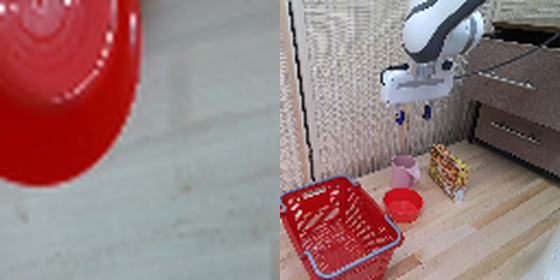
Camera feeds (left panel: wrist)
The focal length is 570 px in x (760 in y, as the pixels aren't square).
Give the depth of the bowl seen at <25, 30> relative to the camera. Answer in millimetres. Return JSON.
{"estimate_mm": 320}

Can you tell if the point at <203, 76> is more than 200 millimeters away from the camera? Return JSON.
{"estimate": true}

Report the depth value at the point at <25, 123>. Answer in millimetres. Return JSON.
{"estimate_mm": 325}

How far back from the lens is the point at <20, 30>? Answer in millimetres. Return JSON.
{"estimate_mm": 321}

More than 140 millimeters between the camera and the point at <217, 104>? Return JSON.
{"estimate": true}

